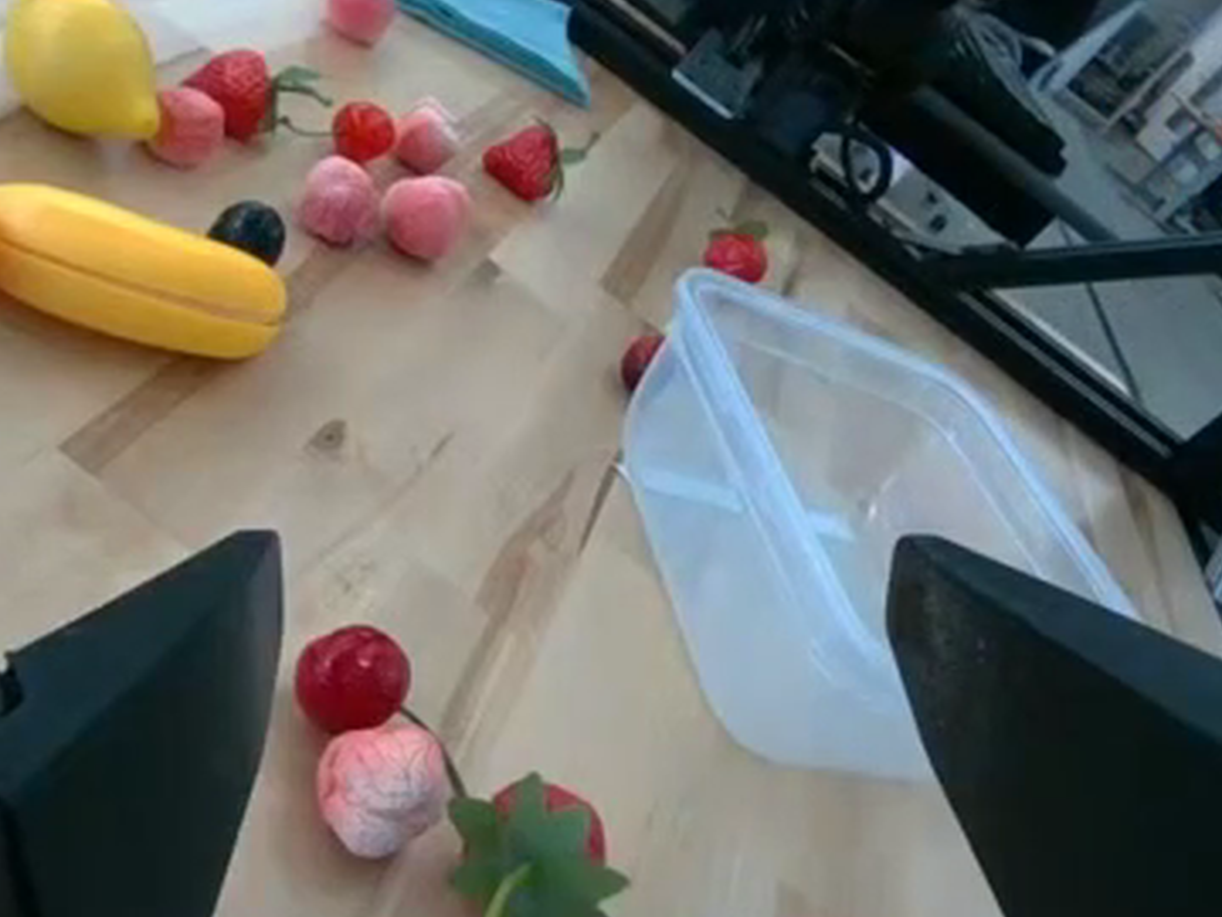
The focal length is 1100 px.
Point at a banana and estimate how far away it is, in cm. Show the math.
Location: (86, 259)
Endpoints: (95, 327), (134, 215)
Size in pixels = sqrt((134 - 95)**2 + (327 - 215)**2) = 119 px
Real size ~ 3.7 cm
Depth = focal length * real size / size in pixels = 1100 * 3.7 / 119 = 34.2 cm
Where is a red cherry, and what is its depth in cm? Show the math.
Location: (351, 670)
Endpoints: (297, 679), (409, 679)
Size in pixels = 409 - 297 = 112 px
Real size ~ 2.9 cm
Depth = focal length * real size / size in pixels = 1100 * 2.9 / 112 = 28.5 cm
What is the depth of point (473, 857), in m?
0.272
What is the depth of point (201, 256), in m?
0.352
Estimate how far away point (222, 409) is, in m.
0.366
